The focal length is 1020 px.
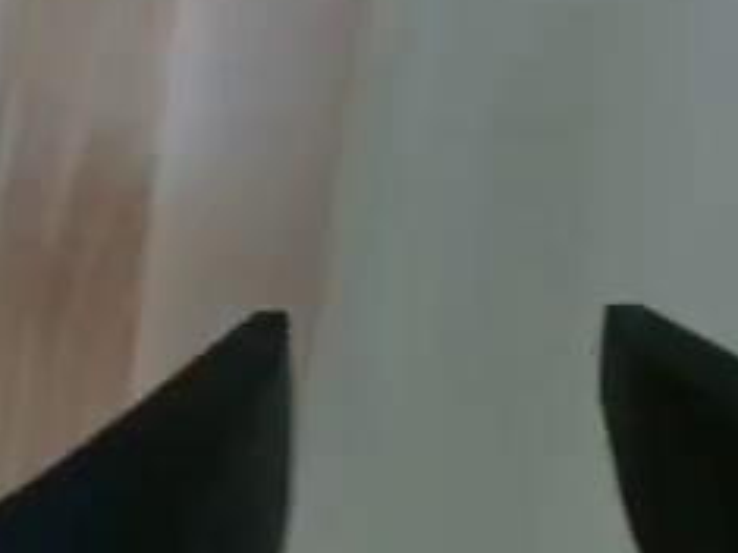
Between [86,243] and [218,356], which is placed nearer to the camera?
[218,356]

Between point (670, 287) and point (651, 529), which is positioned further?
point (670, 287)

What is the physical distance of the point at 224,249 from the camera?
6.04 inches

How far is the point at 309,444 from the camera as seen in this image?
0.522ft

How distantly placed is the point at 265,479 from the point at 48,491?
0.03 metres

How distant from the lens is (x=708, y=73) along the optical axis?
0.15 metres

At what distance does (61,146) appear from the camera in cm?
15.2

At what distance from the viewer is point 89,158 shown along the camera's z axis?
15.2 centimetres

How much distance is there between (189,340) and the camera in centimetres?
15.7

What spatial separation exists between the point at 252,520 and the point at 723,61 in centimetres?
10.5

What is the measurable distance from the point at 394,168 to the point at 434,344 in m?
0.03

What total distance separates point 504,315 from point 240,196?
4.4 cm

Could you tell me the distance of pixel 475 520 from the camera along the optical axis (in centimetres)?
15.9

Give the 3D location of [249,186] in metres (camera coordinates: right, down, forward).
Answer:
(-0.018, -0.014, 0.152)

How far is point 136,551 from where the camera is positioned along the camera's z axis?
6.0 centimetres

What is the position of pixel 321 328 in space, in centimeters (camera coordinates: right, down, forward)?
(-0.7, 0.8, 15.7)

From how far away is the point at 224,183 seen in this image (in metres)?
0.15

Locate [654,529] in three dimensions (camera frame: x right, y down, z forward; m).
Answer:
(0.026, 0.023, 0.094)

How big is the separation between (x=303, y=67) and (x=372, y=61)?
0.01 meters

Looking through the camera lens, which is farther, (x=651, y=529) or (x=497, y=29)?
(x=497, y=29)

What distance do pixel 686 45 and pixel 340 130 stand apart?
5.3cm
